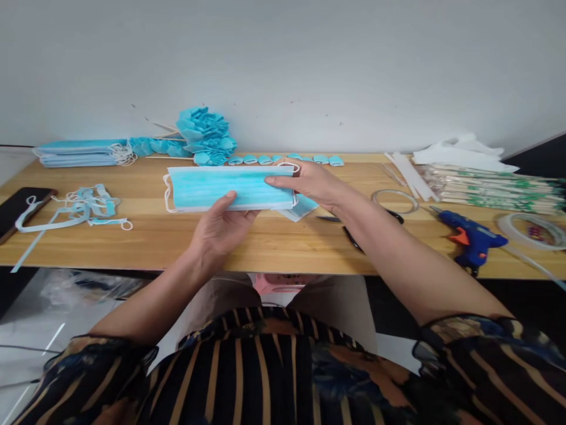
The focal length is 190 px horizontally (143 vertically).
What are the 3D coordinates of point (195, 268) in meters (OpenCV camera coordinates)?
(-0.114, 0.096, 0.228)

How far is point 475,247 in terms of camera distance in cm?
34.7

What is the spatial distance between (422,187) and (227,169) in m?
0.43

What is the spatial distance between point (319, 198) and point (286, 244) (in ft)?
0.44

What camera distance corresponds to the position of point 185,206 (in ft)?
0.81

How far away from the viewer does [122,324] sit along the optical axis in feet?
0.66

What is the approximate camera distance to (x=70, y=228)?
11.62 inches

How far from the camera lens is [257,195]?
27.1cm

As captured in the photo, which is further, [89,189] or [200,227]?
[89,189]

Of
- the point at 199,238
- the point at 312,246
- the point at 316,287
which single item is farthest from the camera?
the point at 316,287

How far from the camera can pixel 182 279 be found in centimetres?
22.2

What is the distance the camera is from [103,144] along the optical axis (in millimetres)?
397

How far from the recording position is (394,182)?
457 mm

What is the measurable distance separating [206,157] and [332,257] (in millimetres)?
370

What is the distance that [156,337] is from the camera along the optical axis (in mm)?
227

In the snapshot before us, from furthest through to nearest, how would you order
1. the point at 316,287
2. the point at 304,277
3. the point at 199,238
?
the point at 304,277
the point at 316,287
the point at 199,238

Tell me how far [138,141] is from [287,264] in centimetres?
51.3

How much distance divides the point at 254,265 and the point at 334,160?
1.250ft

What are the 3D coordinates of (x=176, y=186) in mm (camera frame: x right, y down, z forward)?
(-149, -48, 240)

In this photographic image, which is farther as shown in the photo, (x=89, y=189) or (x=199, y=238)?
(x=89, y=189)

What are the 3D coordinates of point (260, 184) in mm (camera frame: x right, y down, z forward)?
(-33, -53, 266)

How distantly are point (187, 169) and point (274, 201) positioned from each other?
0.451 ft
